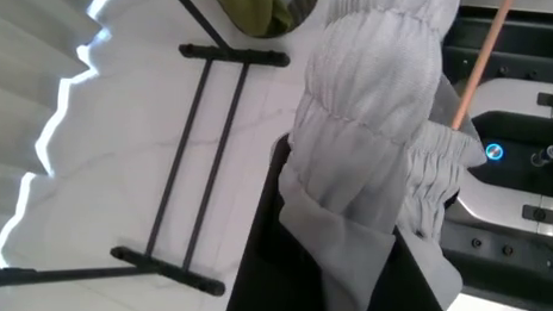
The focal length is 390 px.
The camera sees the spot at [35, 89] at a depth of 1.35 m.
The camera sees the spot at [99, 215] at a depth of 1.29 m.
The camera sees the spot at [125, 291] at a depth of 1.19 m.
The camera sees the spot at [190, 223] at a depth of 1.19 m.
